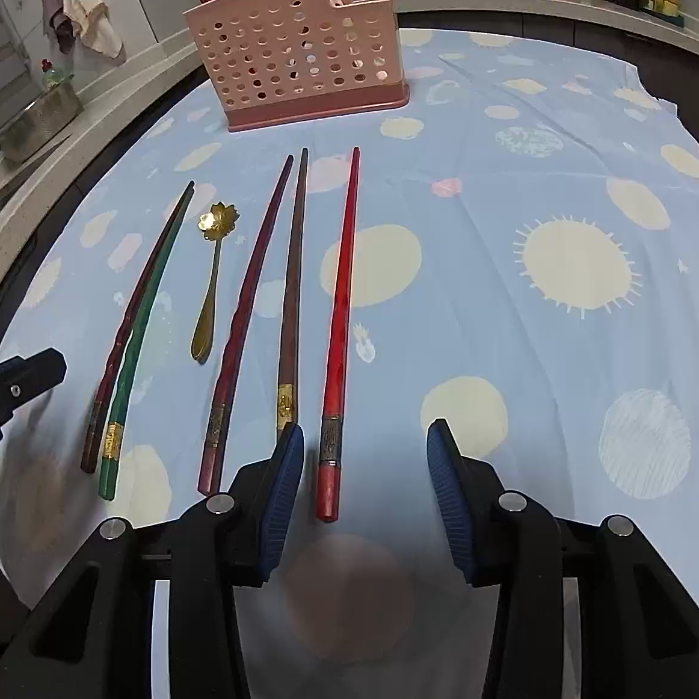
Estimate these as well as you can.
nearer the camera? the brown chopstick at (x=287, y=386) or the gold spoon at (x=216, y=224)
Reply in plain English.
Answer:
Between the gold spoon at (x=216, y=224) and the brown chopstick at (x=287, y=386), the nearer to the camera turns out to be the brown chopstick.
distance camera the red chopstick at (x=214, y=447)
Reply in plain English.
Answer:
The red chopstick at (x=214, y=447) appears at a camera distance of 0.144 m.
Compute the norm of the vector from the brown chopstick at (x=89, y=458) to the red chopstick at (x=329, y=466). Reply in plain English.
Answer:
Taking depth into account, the brown chopstick at (x=89, y=458) and the red chopstick at (x=329, y=466) are 0.136 m apart.
